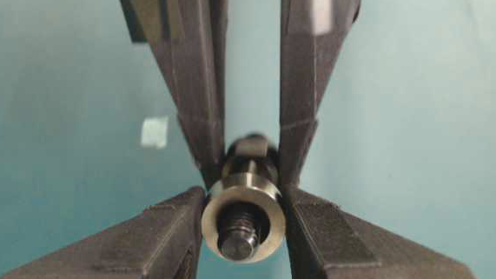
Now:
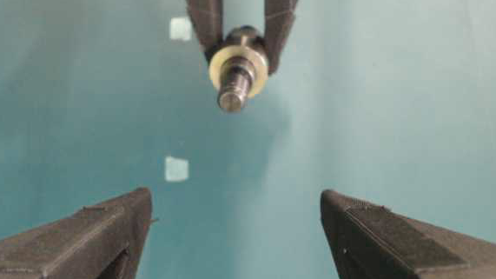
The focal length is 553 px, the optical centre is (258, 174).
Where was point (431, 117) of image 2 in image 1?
[472, 222]
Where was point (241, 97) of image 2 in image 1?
[251, 242]
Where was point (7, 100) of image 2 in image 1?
out of view
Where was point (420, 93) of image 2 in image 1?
[458, 192]
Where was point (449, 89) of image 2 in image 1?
[491, 187]
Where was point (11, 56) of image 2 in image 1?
out of view
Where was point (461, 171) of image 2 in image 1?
out of view
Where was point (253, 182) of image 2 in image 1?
out of view
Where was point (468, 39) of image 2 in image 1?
out of view
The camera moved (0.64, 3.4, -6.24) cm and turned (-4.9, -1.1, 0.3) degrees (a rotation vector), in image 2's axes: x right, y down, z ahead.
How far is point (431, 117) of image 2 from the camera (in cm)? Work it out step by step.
Match in image 1: (472, 222)
Lens distortion: small
Without the rotation = (472, 222) rotated by (4.9, 1.1, -0.3) degrees = (484, 174)
Shift in y = 174 − 117 = 57 px
Pixels from centre = 174 − 174 = 0 px
Depth = (focal length × move down − pixels from centre × move ahead) / shift = (553 × 3.4 − 0 × (-6.24)) / 57 = (1880.2 − 0) / 57 = 1880.2 / 57 = 33.0 cm
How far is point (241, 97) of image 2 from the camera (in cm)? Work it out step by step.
Match in image 1: (251, 242)
Lens distortion: small
Without the rotation = (251, 242) rotated by (4.9, 1.1, -0.3) degrees = (262, 194)
Shift in y = 194 − 97 = 97 px
Pixels from centre = 194 − 174 = 20 px
Depth = (focal length × move down − pixels from centre × move ahead) / shift = (553 × 3.4 − 20 × (-6.24)) / 97 = (1880.2 − (-124.8)) / 97 = 2005 / 97 = 20.7 cm
